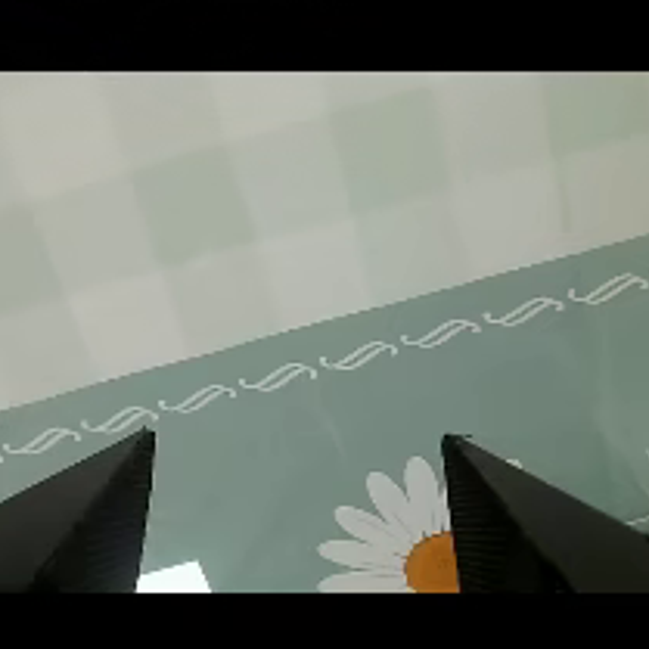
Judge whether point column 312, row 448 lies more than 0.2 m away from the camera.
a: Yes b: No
a

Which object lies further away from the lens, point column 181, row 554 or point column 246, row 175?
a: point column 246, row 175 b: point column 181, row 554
b

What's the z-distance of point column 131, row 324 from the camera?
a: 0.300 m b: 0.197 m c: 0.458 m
a

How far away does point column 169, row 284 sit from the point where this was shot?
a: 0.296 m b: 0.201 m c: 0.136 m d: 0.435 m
a

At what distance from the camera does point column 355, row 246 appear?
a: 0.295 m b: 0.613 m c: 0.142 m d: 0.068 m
a

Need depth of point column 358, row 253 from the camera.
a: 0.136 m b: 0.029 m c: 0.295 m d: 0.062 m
c

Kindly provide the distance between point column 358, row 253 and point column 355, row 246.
0.003 m.

